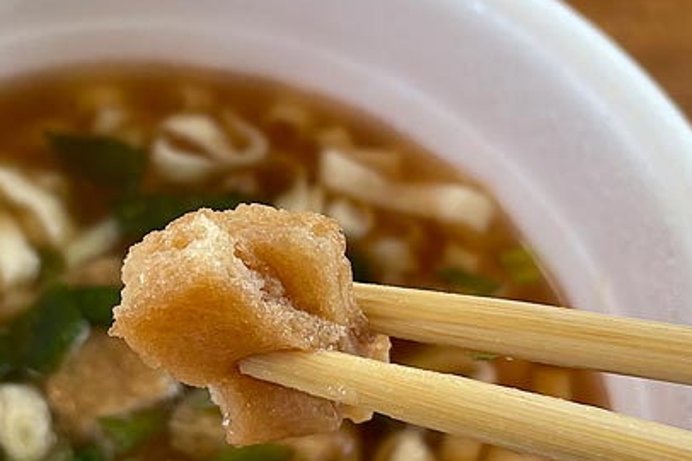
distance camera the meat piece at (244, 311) The camera is 164 millimetres from the meat piece at (244, 311).
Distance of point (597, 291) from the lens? The camera is 213 millimetres from point (597, 291).
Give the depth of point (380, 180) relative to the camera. It's about 229 millimetres away.
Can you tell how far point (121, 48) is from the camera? It's 233 millimetres away.
